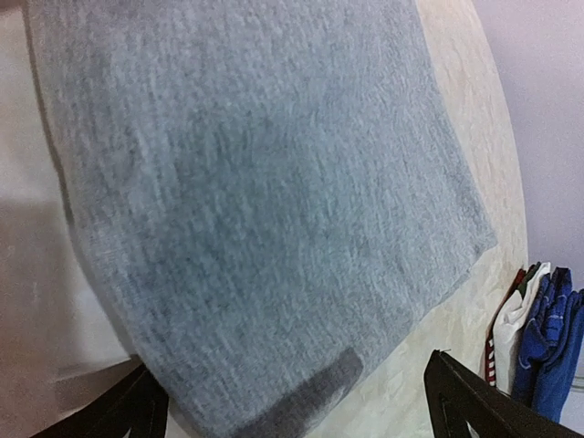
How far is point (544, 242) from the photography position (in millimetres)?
431

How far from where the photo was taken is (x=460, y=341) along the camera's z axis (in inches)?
9.64

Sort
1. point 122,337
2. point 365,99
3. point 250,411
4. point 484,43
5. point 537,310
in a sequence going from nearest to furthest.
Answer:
point 122,337 < point 250,411 < point 365,99 < point 537,310 < point 484,43

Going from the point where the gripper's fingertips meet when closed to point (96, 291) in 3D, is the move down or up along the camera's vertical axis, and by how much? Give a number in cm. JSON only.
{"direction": "up", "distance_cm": 2.9}

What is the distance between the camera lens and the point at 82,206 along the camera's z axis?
7.7 cm

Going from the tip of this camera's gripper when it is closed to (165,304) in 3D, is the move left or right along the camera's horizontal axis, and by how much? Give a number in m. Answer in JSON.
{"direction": "left", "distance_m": 0.042}

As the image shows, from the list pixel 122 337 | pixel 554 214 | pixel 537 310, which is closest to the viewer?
pixel 122 337

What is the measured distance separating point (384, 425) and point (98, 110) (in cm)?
23.2

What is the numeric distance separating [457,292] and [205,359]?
219mm

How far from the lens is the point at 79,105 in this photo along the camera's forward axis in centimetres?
7.4

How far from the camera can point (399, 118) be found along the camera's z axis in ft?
0.574

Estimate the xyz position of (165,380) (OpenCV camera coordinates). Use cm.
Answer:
(-4.3, 5.4, 8.8)

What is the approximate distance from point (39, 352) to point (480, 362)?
0.389 metres

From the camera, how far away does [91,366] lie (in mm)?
79

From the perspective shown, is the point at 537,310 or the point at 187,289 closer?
the point at 187,289

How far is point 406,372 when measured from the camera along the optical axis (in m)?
0.187

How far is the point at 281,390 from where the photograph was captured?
11.7 cm

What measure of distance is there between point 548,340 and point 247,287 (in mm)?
356

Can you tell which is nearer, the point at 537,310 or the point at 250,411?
the point at 250,411

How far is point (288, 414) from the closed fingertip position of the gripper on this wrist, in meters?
0.043

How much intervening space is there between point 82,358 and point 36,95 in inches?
3.39

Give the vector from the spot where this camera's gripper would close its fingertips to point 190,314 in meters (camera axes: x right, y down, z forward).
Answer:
(-0.036, -0.021, 0.004)

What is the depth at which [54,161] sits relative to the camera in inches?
2.99

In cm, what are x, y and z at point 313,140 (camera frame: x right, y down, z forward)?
(0.9, -3.3, 13.2)

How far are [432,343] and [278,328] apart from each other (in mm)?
154

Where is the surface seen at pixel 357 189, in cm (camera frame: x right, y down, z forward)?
(3.1, -1.4, 14.8)

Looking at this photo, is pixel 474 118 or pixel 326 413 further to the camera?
pixel 474 118
